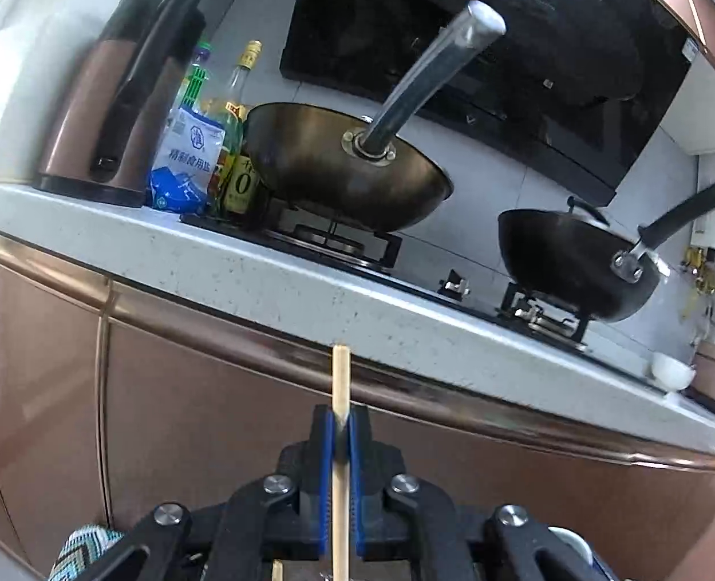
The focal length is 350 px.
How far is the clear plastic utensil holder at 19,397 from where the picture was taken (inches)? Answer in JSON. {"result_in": null}
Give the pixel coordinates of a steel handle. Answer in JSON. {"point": [426, 76]}
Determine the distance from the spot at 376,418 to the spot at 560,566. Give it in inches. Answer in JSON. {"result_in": 8.5}
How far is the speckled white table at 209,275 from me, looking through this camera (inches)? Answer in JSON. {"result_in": 8.9}
